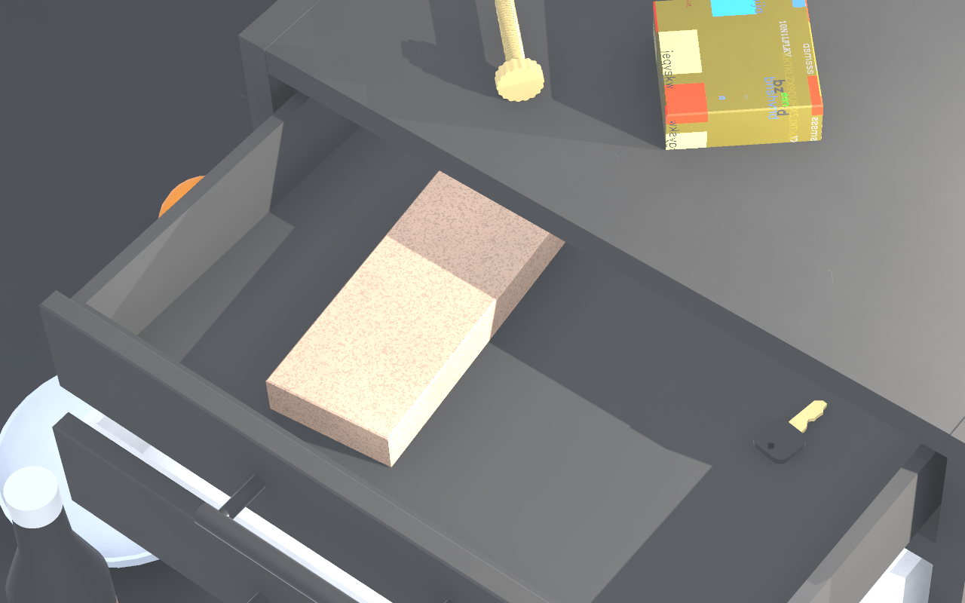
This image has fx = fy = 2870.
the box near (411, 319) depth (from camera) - 1.43 m
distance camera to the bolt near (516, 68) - 1.42 m
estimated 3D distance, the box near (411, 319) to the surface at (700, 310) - 0.15 m
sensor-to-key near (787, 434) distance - 1.40 m
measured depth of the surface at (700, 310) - 1.36 m
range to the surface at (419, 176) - 1.52 m
